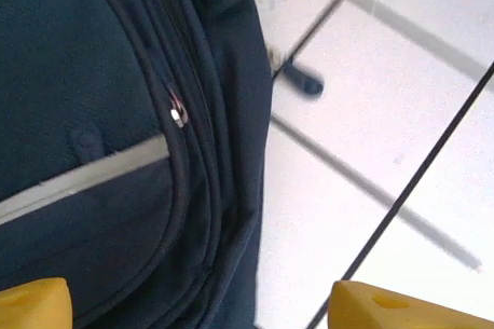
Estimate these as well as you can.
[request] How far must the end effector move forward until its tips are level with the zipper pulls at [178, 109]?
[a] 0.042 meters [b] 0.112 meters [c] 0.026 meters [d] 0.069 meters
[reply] b
